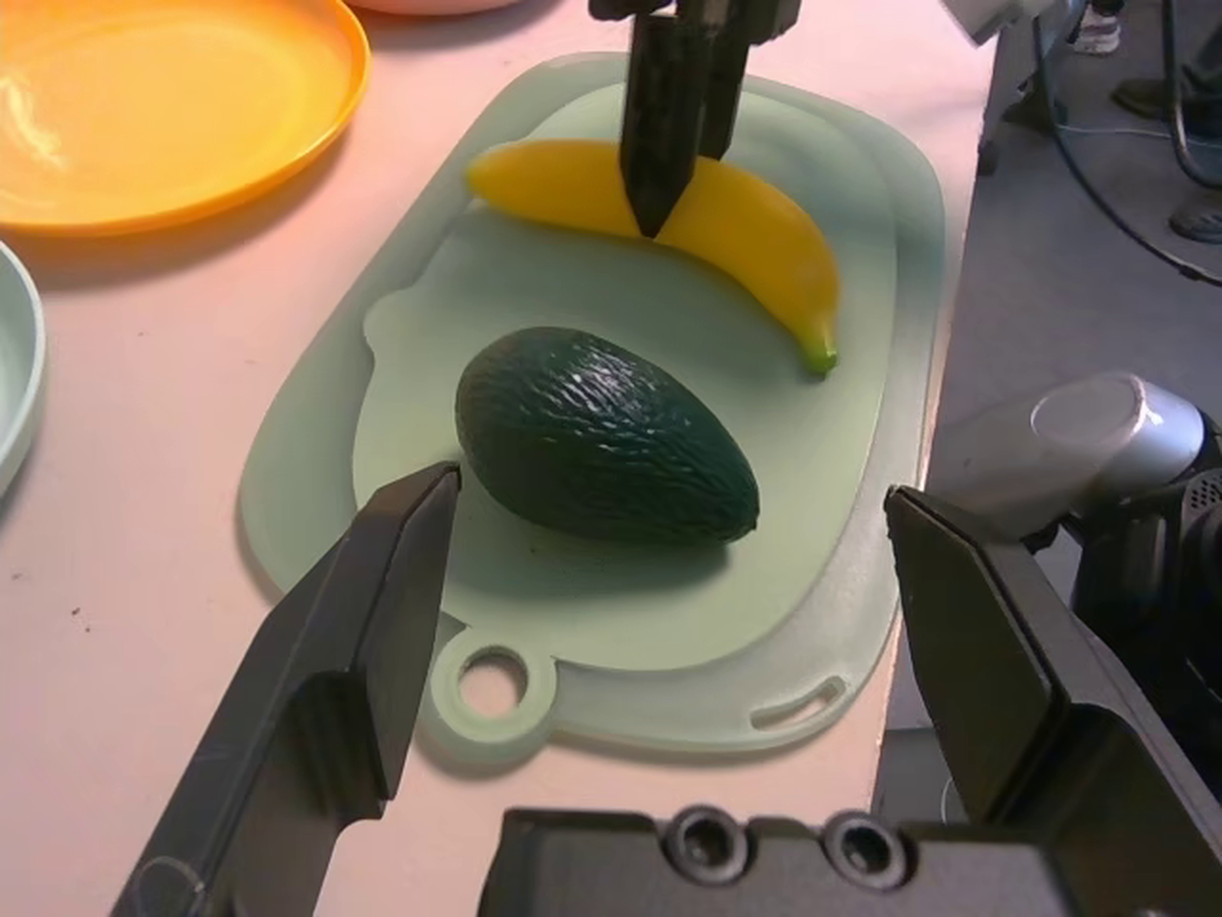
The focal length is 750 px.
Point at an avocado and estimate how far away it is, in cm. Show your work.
Location: (583, 438)
Edges: (457, 398), (754, 483)
Size in the image = sqrt((754 - 457)**2 + (483 - 398)**2) = 309 px
Real size ~ 8.8 cm
Distance from the camera = focal length * real size / size in the image = 750 * 8.8 / 309 = 21.4 cm
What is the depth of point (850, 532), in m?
0.240
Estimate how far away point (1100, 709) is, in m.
0.075
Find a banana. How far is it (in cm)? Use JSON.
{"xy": [732, 220], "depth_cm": 28.2}
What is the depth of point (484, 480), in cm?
21.4
